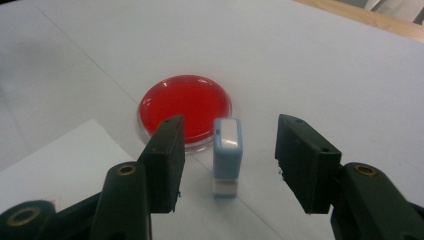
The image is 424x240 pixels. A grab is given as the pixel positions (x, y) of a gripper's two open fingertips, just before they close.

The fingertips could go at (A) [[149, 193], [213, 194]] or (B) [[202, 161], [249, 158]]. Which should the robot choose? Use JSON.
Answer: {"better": "B", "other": "finger_hits_object"}

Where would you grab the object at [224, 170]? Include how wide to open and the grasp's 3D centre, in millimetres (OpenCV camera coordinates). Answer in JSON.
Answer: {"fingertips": [[196, 163], [255, 164]], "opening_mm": 37, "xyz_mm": [9, 28, 137]}

